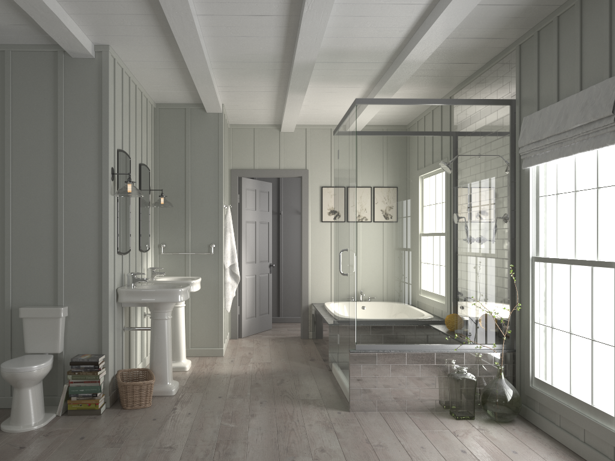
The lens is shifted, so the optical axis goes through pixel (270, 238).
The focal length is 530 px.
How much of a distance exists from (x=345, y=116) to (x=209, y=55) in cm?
123

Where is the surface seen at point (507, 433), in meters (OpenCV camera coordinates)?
(1.58, 1.30, 3.54)

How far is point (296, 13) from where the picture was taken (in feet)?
11.4

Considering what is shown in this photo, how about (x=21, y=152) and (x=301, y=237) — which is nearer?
(x=21, y=152)

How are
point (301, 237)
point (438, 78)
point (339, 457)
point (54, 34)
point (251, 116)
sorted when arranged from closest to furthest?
point (339, 457), point (54, 34), point (438, 78), point (251, 116), point (301, 237)

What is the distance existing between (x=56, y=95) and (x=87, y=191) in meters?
0.77

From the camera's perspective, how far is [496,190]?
4036 millimetres

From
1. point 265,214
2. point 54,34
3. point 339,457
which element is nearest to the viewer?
point 339,457

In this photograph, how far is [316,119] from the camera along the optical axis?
6576 mm

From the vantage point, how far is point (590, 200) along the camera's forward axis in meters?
3.17

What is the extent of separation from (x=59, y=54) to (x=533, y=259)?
3813 mm

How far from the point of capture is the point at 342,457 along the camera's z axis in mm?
3157

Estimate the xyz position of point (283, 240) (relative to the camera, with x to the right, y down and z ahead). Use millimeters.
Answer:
(198, 25, 8201)

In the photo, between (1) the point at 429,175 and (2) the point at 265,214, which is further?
(2) the point at 265,214

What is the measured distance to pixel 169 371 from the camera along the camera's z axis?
4.44m

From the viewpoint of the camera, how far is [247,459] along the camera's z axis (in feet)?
10.2

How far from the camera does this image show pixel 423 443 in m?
3.36

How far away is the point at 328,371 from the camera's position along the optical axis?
518 cm

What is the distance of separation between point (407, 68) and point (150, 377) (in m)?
3.27

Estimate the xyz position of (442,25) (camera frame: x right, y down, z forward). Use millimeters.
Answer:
(1118, -1385, 3444)

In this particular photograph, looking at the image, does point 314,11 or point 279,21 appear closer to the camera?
point 314,11

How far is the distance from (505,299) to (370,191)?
132 centimetres

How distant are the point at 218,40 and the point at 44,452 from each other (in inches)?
120
